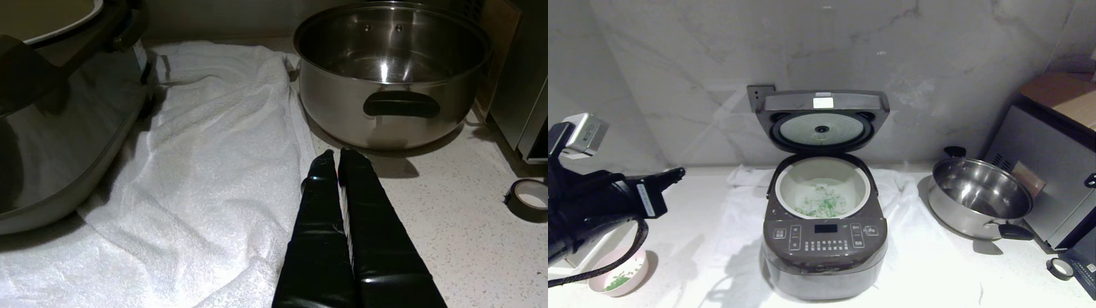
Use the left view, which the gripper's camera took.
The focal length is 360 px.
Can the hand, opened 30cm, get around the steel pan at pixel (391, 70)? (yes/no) yes
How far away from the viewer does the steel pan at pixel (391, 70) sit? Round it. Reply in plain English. From where the picture was taken, the steel pan at pixel (391, 70) is about 56cm away.
